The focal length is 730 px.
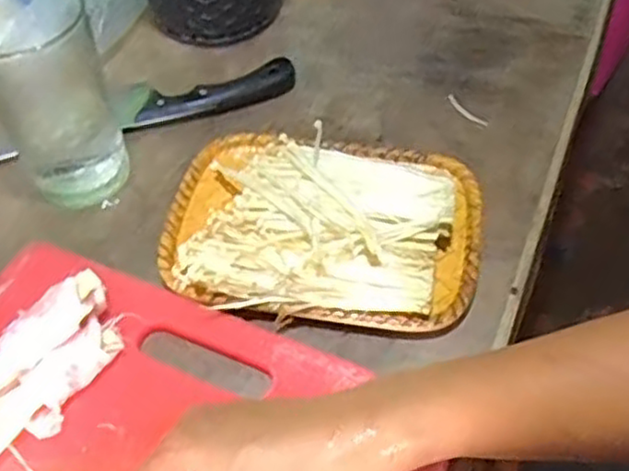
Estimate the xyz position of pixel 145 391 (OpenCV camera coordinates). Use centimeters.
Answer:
(-8.8, 8.1, 38.4)

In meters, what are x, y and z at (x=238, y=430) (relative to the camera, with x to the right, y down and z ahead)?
(-0.029, 0.075, 0.280)

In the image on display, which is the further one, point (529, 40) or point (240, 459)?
point (529, 40)

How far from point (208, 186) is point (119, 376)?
0.129 m

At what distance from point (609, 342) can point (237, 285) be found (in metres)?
0.195

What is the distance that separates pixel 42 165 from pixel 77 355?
134mm

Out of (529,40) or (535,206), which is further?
(529,40)

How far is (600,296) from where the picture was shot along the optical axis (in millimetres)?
1309

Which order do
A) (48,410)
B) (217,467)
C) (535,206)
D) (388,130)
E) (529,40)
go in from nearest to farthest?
1. (217,467)
2. (48,410)
3. (535,206)
4. (388,130)
5. (529,40)

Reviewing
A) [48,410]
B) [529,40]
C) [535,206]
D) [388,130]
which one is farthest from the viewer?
[529,40]

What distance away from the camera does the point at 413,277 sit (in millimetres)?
399

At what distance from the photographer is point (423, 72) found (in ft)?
1.743

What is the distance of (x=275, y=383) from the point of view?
0.385 m

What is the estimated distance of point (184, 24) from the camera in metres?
0.540

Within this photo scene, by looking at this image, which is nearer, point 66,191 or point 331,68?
point 66,191

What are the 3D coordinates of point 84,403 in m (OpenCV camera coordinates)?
(-0.118, 0.087, 0.379)

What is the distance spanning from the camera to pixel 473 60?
536 mm

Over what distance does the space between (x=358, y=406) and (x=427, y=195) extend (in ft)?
0.568

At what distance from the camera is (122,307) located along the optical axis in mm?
409

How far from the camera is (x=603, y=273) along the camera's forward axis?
51.72 inches

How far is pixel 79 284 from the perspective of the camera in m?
0.381

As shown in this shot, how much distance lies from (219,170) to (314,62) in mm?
137

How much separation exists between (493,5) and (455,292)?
267mm
